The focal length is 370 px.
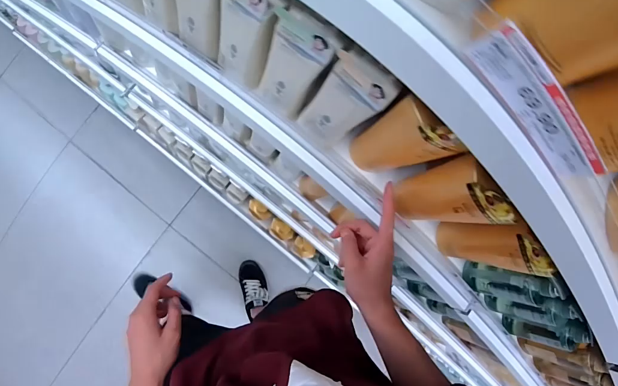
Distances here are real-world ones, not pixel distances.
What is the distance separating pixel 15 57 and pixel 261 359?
5.643ft

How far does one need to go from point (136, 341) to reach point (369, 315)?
11.71 inches

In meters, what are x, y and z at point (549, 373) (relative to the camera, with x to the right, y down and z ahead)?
(0.499, 0.329, 0.552)

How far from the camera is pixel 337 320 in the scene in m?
0.569

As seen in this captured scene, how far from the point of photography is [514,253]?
1.189 ft

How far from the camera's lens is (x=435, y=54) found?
179 mm

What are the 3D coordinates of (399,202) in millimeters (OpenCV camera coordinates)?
(126, 11, 499)

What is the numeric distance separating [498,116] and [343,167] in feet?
0.993

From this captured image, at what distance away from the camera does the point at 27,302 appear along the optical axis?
1180 millimetres

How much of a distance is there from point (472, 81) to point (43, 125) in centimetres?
166.3

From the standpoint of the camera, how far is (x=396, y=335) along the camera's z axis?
42.5cm

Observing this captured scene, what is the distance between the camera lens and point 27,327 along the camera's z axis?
46.15 inches

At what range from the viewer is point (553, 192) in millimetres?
193

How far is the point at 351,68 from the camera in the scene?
0.988 ft

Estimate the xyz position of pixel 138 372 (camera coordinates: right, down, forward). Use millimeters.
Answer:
(-211, 227, 389)

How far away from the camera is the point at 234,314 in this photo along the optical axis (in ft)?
4.700
